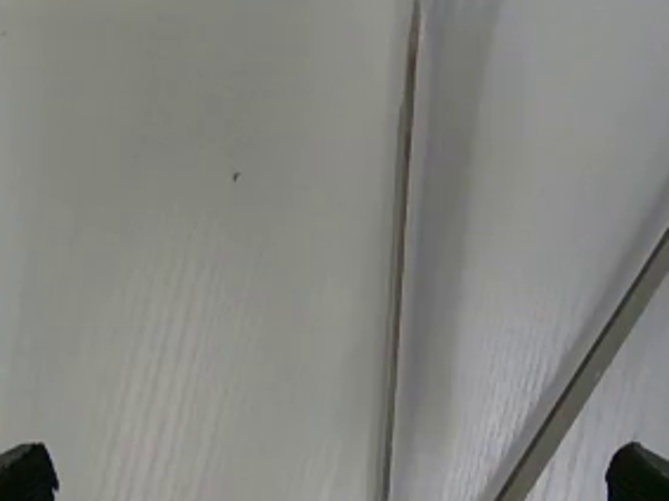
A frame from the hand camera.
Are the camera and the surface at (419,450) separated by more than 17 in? Nope
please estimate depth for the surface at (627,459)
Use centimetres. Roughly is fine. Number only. 14
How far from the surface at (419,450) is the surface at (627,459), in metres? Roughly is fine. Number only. 0.18
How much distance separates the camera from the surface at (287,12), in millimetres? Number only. 321
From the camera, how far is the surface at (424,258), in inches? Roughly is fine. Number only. 12
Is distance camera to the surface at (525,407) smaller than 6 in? Nope
